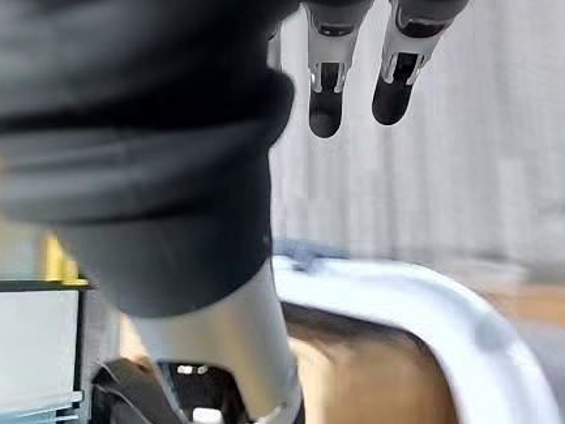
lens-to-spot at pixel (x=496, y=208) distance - 0.55 m
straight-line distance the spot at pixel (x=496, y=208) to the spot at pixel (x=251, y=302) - 0.57 m
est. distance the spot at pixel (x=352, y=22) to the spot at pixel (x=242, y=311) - 0.09 m
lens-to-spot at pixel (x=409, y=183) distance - 0.68 m
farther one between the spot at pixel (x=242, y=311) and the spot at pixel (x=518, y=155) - the spot at pixel (x=518, y=155)
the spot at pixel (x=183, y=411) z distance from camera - 0.08 m
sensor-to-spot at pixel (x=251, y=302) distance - 0.07 m
